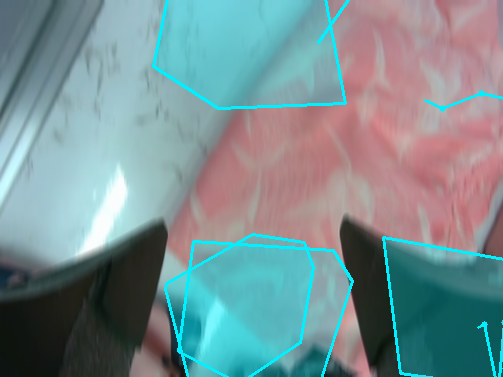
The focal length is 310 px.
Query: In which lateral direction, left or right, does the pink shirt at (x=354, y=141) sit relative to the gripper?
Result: Right
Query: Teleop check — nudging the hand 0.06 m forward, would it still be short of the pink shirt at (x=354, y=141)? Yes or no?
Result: Yes
